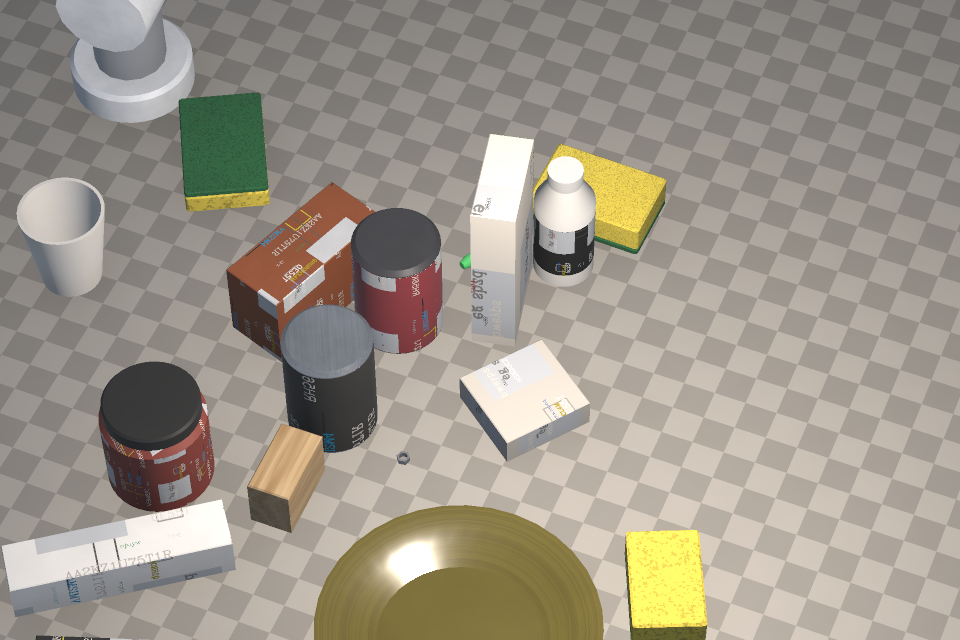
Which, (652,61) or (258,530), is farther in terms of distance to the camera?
(652,61)

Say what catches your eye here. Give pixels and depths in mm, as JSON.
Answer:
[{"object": "can", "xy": [330, 376], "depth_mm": 2307}]

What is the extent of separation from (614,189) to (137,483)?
0.499m

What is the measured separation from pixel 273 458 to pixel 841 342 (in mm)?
495

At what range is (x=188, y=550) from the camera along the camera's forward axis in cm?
228.9

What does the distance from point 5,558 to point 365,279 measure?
368mm

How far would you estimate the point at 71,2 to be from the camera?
2517 mm

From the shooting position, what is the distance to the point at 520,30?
8.801ft

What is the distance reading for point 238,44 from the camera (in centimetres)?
267.4

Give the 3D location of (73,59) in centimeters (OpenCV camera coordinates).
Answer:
(-36.4, -23.3, 261.7)

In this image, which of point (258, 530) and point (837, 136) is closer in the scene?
point (258, 530)

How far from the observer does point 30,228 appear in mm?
2470

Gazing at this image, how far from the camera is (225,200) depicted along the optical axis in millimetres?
2542

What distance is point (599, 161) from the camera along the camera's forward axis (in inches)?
100.05

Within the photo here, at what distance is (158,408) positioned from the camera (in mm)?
2299

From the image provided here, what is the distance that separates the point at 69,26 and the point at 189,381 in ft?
1.314

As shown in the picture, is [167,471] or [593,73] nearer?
[167,471]

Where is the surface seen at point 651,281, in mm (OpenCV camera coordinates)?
(147, -33, 2501)
